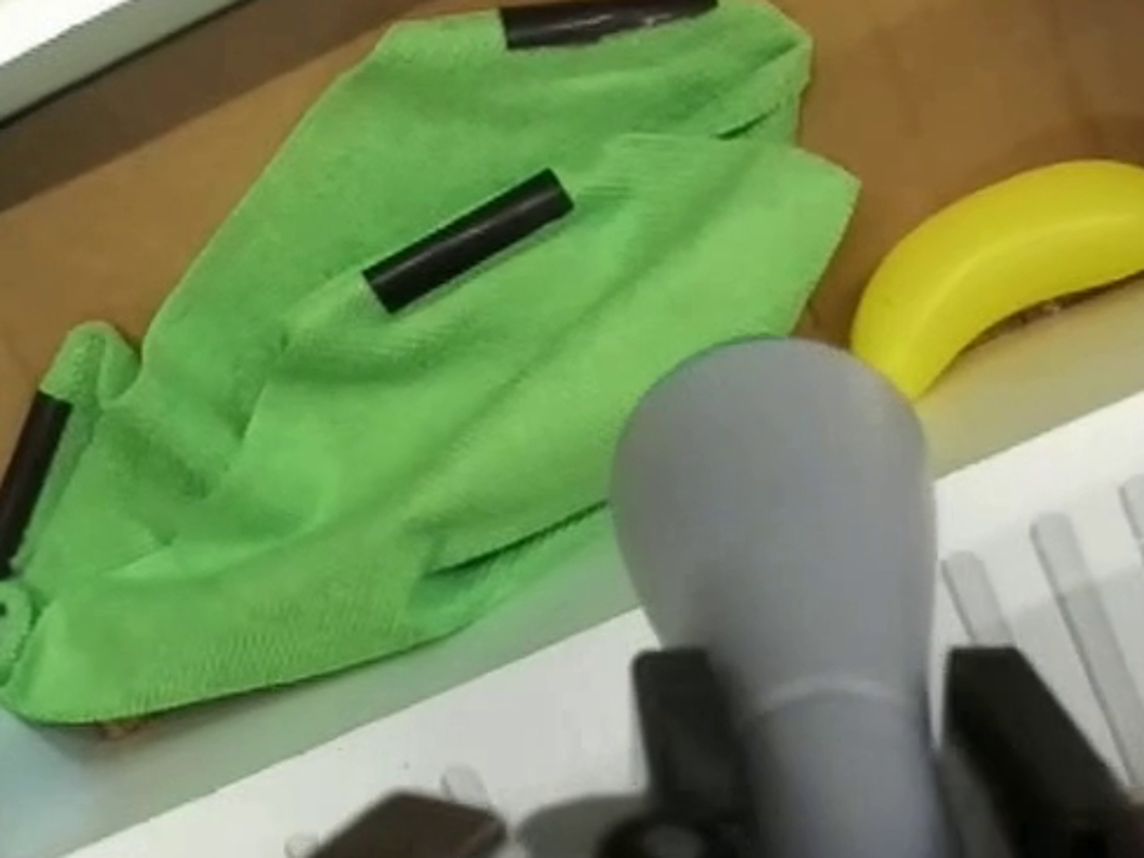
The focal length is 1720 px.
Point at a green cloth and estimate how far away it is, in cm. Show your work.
Pixel: (329, 470)
Opposite edges: (32, 719), (774, 9)
Span in the image = sqrt((774 - 32)^2 + (719 - 9)^2) = 1027 px
Actual span ≈ 25.2 cm
Distance from the camera = focal length * actual span / span in the image = 1720 * 25.2 / 1027 = 42.2 cm
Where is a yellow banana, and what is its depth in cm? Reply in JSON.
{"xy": [1046, 235], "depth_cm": 40.4}
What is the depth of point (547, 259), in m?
0.405
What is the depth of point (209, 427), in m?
0.432
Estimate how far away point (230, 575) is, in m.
0.425
